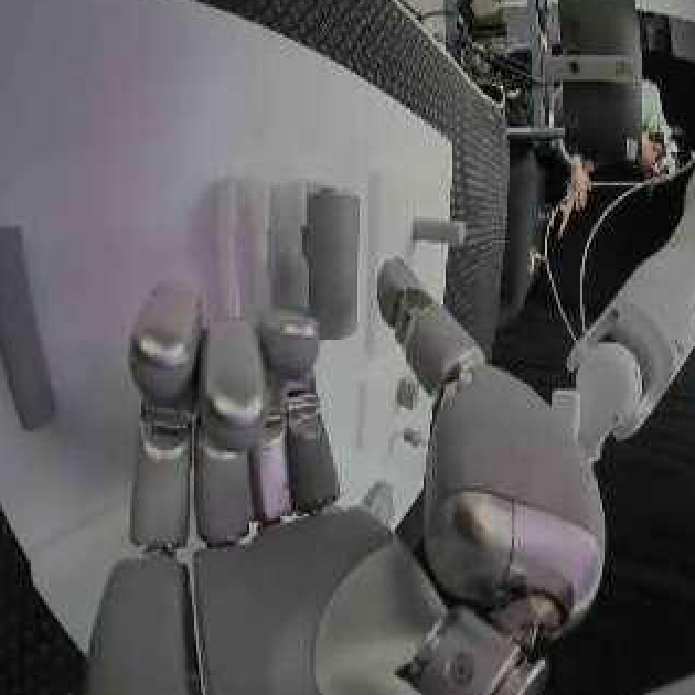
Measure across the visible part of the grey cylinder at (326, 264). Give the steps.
Actual size: about 2.4 cm
Opposite edges: (309, 264), (358, 264)
Size in the image = 358 - 309 = 49 px
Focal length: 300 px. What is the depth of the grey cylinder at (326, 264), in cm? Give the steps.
Distance from the camera = focal length * actual size / size in the image = 300 * 2.4 / 49 = 14.7 cm
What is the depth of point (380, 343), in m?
0.23
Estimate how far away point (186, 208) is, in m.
0.11
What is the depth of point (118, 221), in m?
0.09
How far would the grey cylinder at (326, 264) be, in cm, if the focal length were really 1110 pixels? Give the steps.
Distance from the camera = focal length * actual size / size in the image = 1110 * 2.4 / 49 = 54.4 cm
